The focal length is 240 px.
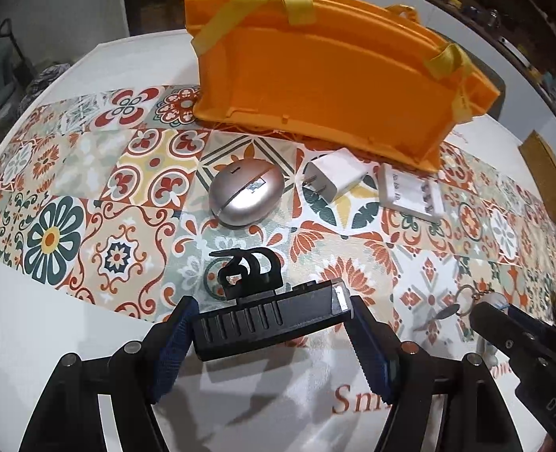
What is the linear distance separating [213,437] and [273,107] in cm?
28.9

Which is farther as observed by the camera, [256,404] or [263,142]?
[263,142]

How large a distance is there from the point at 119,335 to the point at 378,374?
0.170 metres

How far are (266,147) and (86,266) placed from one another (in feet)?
0.666

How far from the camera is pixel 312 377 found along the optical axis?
0.478 feet

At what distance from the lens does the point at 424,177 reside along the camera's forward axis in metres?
0.254

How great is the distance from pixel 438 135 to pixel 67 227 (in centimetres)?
37.7

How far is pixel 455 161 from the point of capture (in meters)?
0.289

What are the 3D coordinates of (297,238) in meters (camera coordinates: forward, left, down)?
(0.193, -0.016, 0.010)

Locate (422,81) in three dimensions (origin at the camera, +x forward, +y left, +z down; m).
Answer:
(0.153, -0.123, -0.124)

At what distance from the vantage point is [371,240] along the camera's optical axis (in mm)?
202

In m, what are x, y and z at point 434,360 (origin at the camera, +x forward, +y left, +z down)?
(0.065, -0.058, 0.048)

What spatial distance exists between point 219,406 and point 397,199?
23.3 cm

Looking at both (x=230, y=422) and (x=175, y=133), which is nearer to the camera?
(x=230, y=422)

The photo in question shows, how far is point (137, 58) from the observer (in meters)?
0.327

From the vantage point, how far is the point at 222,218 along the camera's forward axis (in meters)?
0.173

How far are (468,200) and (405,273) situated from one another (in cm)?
17.2

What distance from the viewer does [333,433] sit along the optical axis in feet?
0.413

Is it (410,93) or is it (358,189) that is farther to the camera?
(358,189)

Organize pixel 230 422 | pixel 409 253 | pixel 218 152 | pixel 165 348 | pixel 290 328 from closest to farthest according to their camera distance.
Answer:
1. pixel 165 348
2. pixel 290 328
3. pixel 230 422
4. pixel 409 253
5. pixel 218 152

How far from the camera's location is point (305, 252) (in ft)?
0.618

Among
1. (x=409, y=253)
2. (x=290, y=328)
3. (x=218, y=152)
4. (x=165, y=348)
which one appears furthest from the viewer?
(x=218, y=152)

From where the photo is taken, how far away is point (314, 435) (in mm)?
124
